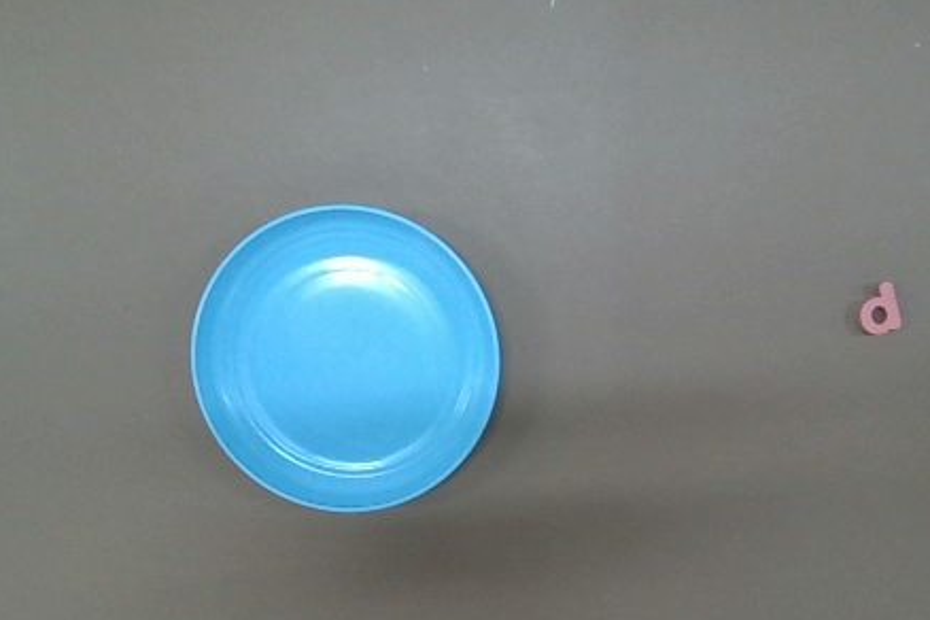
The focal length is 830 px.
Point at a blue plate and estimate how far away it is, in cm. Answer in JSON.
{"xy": [347, 359], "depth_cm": 54.4}
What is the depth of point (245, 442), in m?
0.541
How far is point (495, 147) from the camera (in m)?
0.527
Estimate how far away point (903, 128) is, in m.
0.521
